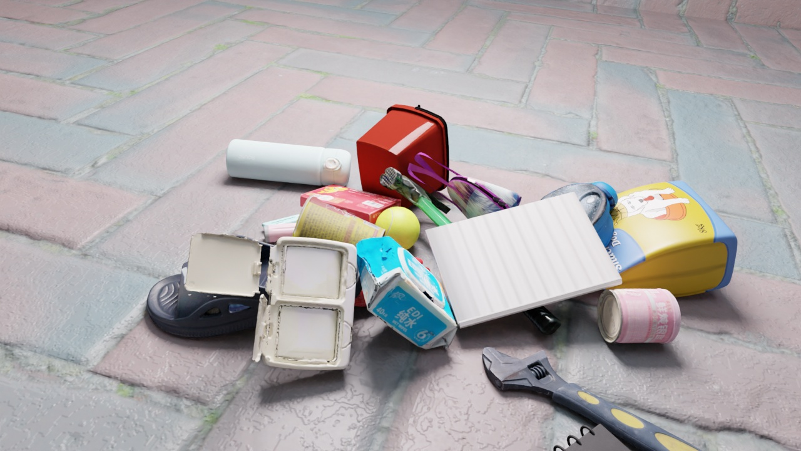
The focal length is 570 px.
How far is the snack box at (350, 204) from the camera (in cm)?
89.5
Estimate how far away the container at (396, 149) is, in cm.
96.6
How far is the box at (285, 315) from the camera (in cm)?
59.8
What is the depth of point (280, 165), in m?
0.946
